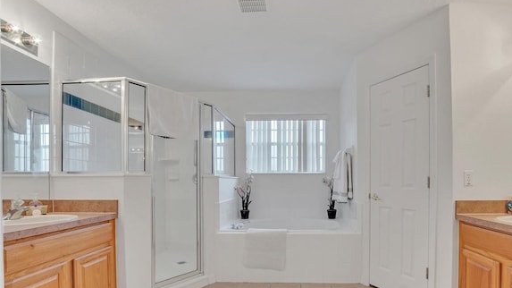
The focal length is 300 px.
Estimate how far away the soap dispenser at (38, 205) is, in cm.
218.8
